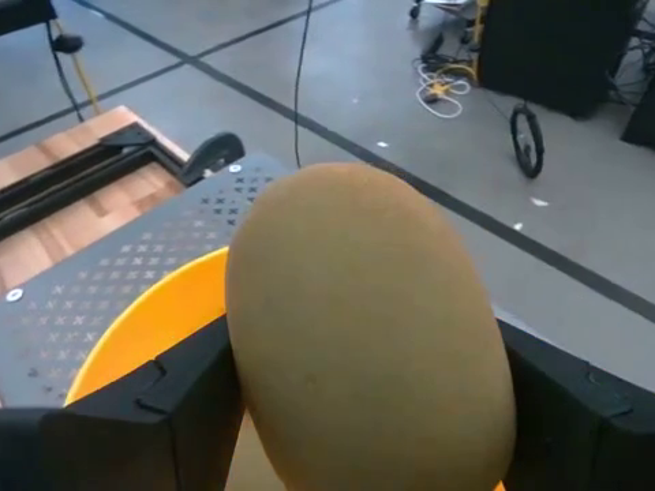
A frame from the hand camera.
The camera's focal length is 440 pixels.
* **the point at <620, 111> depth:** 218.3 cm
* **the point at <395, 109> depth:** 231.2 cm
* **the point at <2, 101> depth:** 263.7 cm
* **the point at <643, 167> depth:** 188.9 cm
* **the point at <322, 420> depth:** 6.7 cm
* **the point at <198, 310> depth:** 20.0 cm
